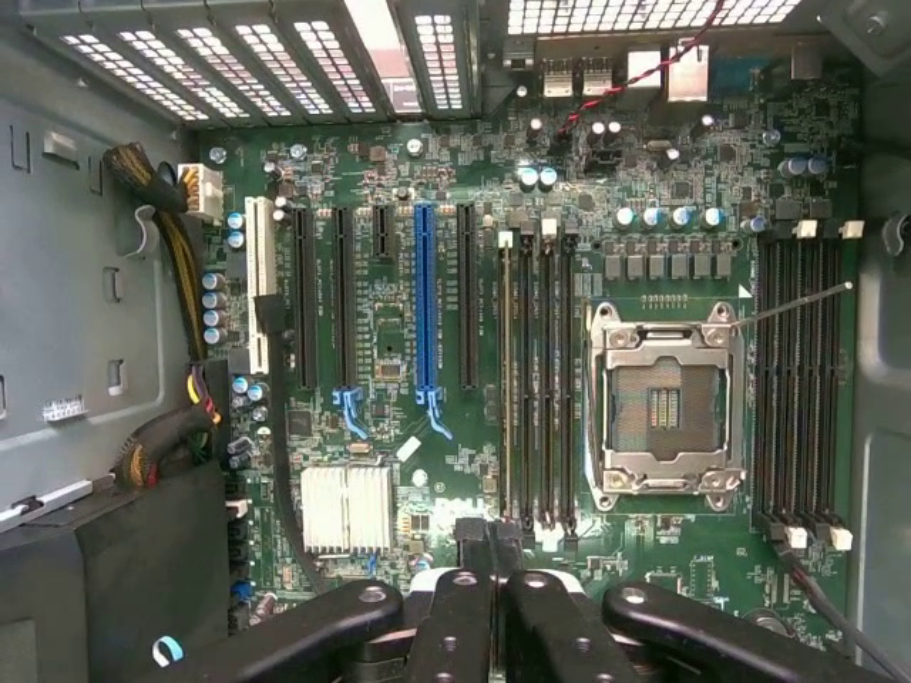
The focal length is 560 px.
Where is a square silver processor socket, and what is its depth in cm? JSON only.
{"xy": [664, 407], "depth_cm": 27.5}
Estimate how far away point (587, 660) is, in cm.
7.8
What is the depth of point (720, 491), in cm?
27.5
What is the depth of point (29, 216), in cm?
19.0
